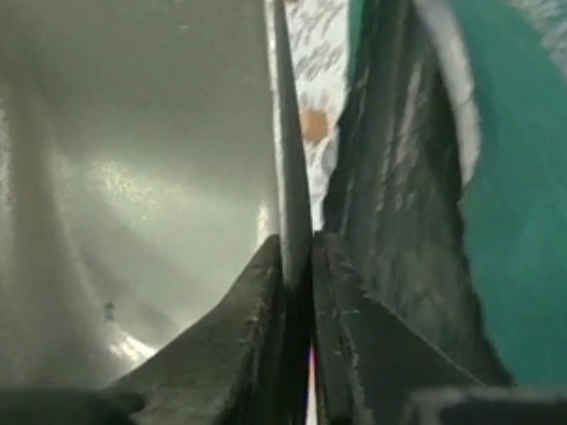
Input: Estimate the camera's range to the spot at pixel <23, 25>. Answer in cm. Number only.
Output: 15.0
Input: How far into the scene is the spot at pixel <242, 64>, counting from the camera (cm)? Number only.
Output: 14.6
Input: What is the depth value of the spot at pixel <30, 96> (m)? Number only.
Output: 0.159
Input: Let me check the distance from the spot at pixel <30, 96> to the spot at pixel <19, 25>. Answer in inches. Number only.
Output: 0.6
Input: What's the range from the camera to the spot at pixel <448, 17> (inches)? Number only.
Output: 6.3
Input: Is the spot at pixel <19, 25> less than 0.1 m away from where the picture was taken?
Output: no
